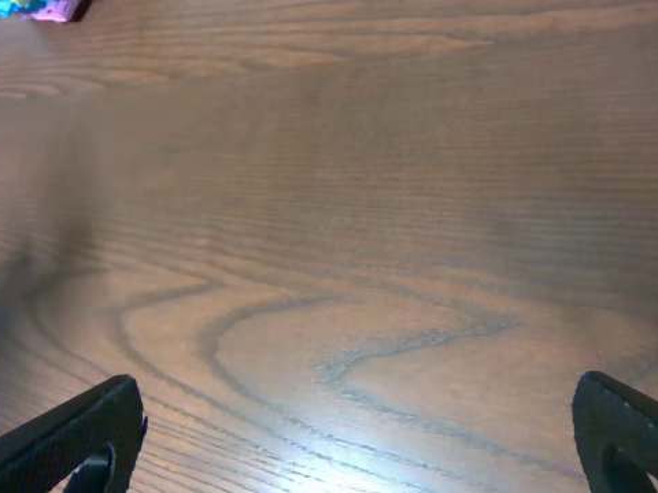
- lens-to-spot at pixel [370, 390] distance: 25.1 cm.
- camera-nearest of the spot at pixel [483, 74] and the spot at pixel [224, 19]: The spot at pixel [483, 74].
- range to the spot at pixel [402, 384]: 24.5 cm.
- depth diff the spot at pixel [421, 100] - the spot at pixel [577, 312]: 7.5 cm.
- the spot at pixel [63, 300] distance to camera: 38.4 cm.
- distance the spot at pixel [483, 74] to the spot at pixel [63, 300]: 37.3 cm.
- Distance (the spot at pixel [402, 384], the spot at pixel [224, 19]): 35.1 cm.
